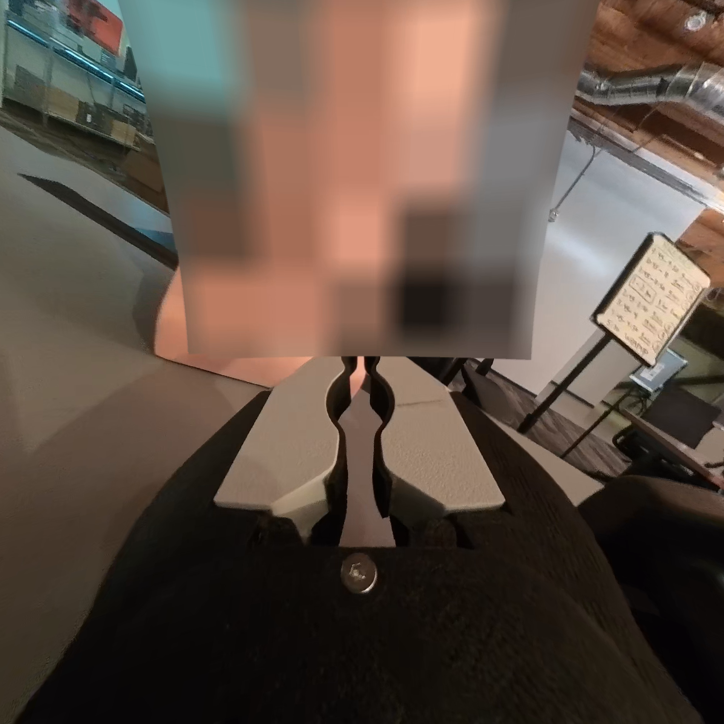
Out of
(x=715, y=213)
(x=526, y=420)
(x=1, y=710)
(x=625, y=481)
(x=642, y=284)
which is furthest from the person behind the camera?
(x=715, y=213)

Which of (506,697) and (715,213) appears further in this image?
(715,213)

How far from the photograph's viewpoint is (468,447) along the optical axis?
7.7 cm

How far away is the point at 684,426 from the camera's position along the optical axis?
2.35 metres

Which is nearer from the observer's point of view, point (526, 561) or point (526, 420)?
point (526, 561)

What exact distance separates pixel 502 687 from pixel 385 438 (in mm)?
48

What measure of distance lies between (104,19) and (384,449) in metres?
6.07

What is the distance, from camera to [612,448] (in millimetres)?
4338

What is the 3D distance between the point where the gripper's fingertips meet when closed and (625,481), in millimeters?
154

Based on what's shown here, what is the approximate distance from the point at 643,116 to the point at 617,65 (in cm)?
53.1

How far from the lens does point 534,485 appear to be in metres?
0.07

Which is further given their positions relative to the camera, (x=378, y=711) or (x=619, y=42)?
(x=619, y=42)

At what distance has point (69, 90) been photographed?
3579 millimetres

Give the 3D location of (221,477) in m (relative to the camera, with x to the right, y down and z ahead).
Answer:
(-0.032, 0.027, 0.070)

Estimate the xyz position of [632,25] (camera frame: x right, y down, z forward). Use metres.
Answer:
(2.411, -2.995, 2.703)

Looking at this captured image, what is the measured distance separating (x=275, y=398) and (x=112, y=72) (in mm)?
6068

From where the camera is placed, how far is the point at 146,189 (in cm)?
301.3

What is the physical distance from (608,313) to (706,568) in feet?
3.16

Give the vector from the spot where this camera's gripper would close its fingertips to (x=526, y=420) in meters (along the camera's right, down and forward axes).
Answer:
(0.596, 0.224, 0.946)

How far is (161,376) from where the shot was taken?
0.22 m

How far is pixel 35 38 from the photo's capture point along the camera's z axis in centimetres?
323.9

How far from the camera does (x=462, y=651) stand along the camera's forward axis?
0.04 meters

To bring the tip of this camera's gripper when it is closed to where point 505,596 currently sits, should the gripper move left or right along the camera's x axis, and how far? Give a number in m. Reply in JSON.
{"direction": "right", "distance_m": 0.023}

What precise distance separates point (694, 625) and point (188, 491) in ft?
0.61

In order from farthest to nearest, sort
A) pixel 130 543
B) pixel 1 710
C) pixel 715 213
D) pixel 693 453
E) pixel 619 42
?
pixel 715 213 → pixel 619 42 → pixel 693 453 → pixel 1 710 → pixel 130 543

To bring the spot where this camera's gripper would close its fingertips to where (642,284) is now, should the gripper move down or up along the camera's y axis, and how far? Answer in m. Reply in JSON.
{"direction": "up", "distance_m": 0.210}

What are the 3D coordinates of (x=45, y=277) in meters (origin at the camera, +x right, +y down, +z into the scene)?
(-0.257, -0.068, 0.246)
